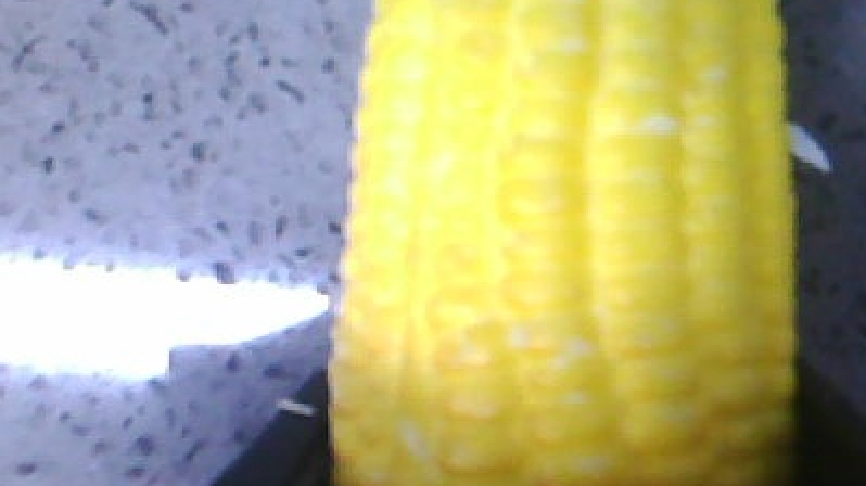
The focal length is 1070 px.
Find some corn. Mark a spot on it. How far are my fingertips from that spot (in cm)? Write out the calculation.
Where the fingertips would meet: at (567, 445), depth ~ 11.7 cm
Corn: at (563, 363), depth ~ 8.6 cm
Forward = object depth - fingertip depth = 8.6 - 11.7 = -3.1 cm
Right of the fingertips ~ -0.1 cm
Down from the fingertips ~ -1.5 cm
Straight-line distance = sqrt(forward**2 + right**2 + down**2) = sqrt((-3.1)**2 + (-0.1)**2 + (-1.5)**2) = 3.4 cm
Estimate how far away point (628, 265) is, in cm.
8.8
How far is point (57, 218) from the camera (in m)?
0.14
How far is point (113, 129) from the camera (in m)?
0.14
